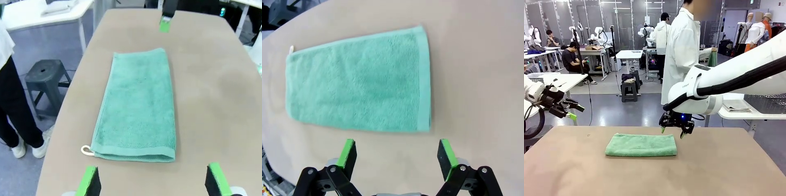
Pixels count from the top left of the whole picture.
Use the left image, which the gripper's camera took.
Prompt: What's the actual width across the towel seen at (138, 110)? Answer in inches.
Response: Around 6.8 inches.

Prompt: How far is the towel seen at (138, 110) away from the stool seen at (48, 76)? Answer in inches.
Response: Around 42.0 inches.

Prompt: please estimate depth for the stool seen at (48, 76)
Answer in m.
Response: Around 1.202 meters.

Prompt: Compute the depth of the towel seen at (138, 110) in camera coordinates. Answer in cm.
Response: Around 44.9 centimeters.

